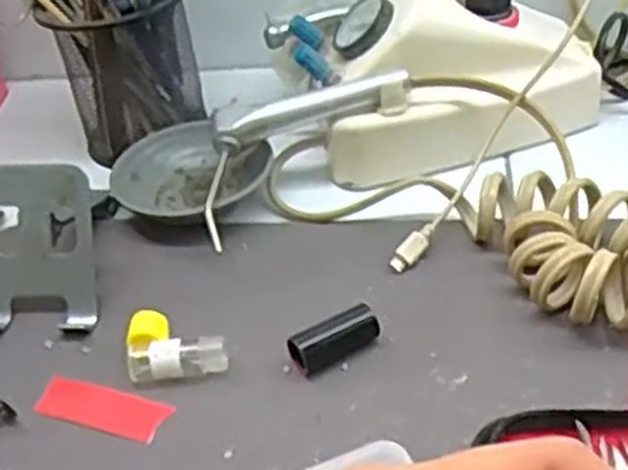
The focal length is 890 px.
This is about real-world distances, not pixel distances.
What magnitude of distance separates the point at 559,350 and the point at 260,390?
133 mm

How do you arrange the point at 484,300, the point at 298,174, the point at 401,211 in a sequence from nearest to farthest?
the point at 484,300 → the point at 401,211 → the point at 298,174

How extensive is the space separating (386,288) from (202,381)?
100 mm

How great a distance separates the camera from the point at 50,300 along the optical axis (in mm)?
437

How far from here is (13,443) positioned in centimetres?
38.2

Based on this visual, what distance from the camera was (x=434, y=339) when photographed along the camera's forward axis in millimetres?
402

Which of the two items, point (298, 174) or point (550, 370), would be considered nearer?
point (550, 370)

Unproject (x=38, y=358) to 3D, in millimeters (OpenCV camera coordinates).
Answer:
(-129, 58, 422)

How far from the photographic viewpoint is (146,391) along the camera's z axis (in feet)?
1.315

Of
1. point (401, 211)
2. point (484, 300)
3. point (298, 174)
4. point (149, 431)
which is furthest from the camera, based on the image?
point (298, 174)

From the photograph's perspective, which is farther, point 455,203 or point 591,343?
point 455,203

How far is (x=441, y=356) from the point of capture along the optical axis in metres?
0.393

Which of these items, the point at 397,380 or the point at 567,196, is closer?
the point at 397,380

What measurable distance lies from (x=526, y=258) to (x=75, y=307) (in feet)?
0.712

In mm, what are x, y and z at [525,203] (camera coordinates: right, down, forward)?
(103, -15, 428)

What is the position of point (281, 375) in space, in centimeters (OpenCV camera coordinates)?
(-1.5, 6.3, 39.8)

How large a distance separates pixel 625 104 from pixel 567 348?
0.716 ft

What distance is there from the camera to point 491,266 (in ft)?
1.440

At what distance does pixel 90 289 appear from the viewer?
0.445 metres

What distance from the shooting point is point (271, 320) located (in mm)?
426

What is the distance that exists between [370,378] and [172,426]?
0.088 m

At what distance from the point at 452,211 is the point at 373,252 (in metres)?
0.047

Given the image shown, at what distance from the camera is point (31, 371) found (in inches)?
16.33
